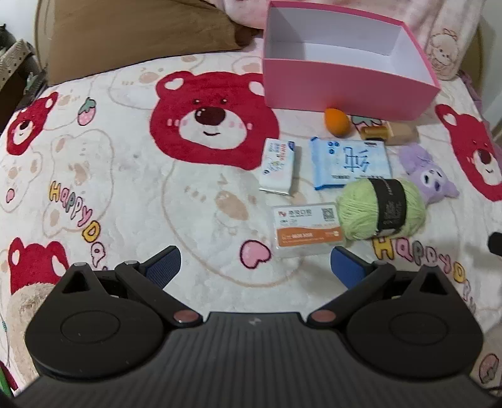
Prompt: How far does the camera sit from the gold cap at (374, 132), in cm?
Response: 33.5 cm, roughly.

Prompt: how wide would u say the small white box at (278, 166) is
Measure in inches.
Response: I'd put it at 1.8 in.

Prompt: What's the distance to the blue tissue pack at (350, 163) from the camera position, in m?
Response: Approximately 0.321 m.

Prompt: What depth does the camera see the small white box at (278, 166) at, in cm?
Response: The depth is 32.0 cm.

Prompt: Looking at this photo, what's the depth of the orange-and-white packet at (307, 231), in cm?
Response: 26.7 cm.

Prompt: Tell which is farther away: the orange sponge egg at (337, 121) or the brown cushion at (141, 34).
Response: The brown cushion is more distant.

